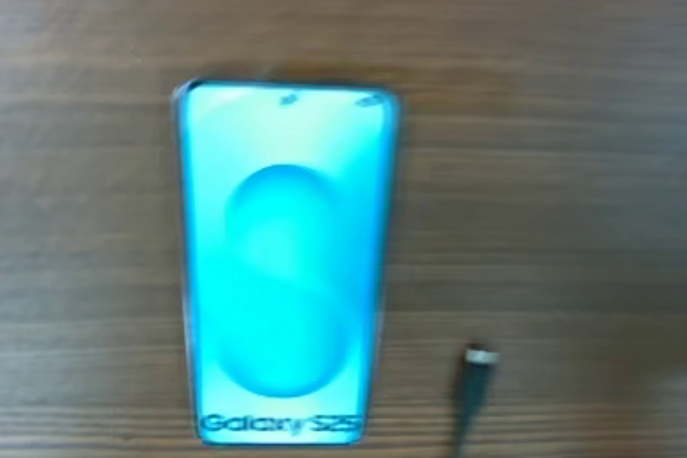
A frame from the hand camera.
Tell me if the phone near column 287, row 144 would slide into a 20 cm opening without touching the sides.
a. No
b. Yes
b
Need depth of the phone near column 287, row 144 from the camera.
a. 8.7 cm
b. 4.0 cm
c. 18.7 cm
c
